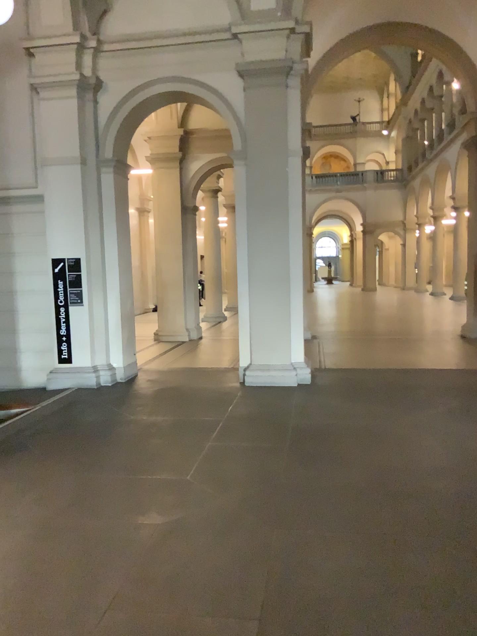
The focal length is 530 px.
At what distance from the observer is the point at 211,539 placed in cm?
305

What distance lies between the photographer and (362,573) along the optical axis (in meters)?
2.69

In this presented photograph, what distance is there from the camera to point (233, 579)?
2662mm

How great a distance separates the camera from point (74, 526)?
3244 mm

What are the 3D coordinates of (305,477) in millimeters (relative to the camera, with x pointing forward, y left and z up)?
(3920, -508, -1238)

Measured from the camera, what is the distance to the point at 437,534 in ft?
10.0

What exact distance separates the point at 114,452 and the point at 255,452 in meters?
1.23

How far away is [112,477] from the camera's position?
4023 mm

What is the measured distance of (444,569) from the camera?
2.71m

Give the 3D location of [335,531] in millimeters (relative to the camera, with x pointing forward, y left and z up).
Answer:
(3102, -578, -1303)

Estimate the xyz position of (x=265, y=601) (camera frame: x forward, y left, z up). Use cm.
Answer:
(249, -13, -137)

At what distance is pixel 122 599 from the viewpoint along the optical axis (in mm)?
2533

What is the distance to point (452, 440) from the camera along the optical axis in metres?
4.61

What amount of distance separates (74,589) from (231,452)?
2043 millimetres
